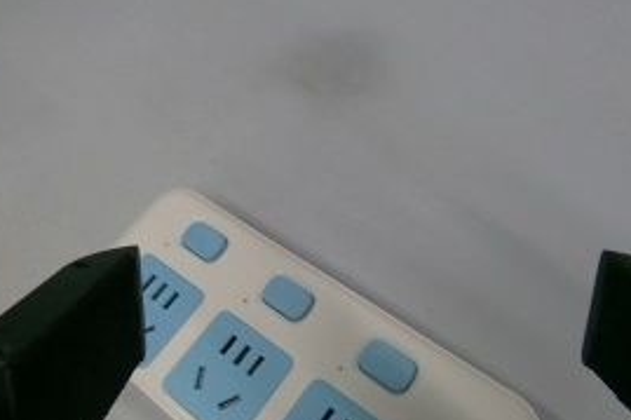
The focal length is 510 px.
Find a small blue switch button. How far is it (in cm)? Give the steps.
Pixel: (385, 364)
Edge pixels: (364, 348), (411, 383)
Size in pixels = √((411 - 364)² + (383 - 348)²) = 59 px
True size ≈ 1.8 cm
Depth = focal length × true size / size in pixels = 510 × 1.8 / 59 = 15.6 cm
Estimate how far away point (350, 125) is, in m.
0.249
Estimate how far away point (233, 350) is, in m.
0.173
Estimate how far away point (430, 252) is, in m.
0.211
